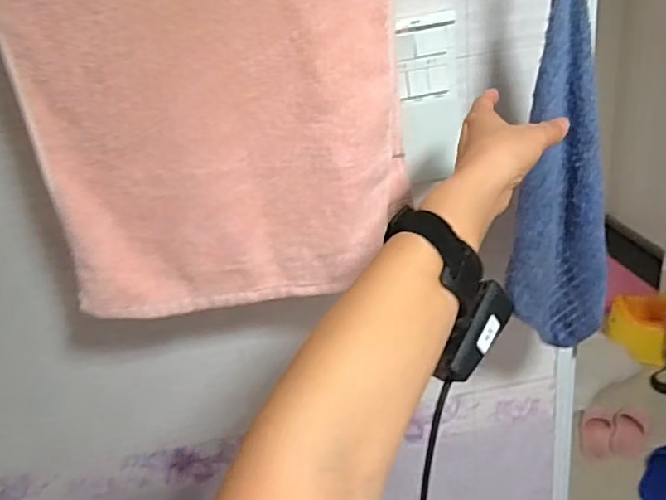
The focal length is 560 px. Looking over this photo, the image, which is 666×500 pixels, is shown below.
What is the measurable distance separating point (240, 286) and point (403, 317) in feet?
0.951

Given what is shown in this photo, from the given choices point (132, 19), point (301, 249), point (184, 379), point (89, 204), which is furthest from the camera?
point (184, 379)

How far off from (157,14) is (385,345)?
1.095 feet

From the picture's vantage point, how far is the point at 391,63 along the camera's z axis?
0.487m

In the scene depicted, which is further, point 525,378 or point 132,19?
point 525,378

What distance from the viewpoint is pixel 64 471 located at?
757 mm

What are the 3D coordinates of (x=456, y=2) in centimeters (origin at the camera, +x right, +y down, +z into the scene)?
(12.4, -25.0, 56.1)

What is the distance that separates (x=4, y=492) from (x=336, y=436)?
697 mm

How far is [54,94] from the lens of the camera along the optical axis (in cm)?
45.7

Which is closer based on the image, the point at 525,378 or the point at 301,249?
the point at 301,249

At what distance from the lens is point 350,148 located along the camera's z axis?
0.502 metres

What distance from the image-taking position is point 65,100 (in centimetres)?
46.0

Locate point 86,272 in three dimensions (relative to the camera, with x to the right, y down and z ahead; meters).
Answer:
(-0.231, 0.021, 0.513)

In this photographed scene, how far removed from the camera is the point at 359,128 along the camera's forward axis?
499mm

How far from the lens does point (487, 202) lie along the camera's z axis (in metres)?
0.372

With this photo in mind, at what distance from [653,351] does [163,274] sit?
211.8 cm

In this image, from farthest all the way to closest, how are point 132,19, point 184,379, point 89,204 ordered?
1. point 184,379
2. point 89,204
3. point 132,19

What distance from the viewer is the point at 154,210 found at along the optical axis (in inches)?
20.40

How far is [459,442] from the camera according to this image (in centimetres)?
82.3

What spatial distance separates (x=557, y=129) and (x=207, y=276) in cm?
33.5

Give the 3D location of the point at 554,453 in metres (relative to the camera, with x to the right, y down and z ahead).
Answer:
(0.329, 0.303, 0.871)

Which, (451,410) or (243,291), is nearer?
(243,291)

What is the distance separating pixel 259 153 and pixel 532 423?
0.582m
